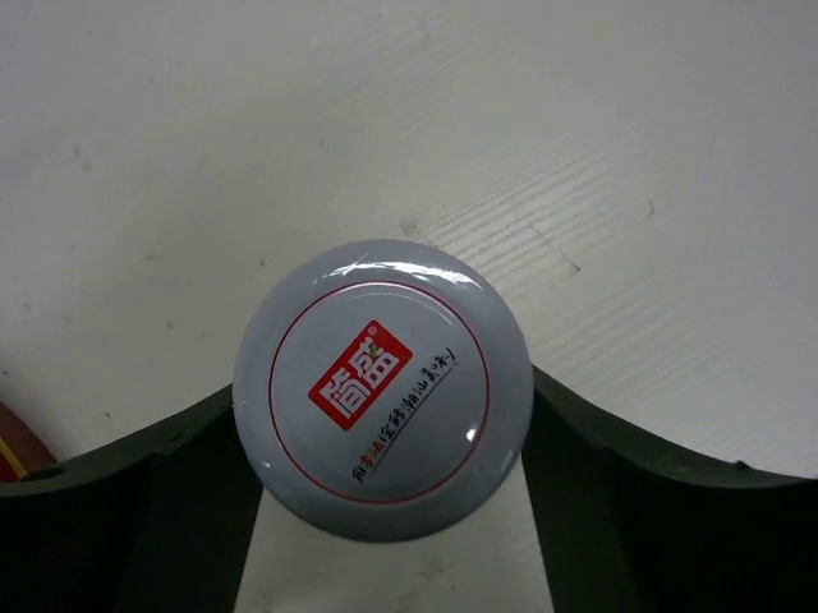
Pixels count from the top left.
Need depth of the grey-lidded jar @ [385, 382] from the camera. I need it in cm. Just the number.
9.7
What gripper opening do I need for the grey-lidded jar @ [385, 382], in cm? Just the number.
5.9
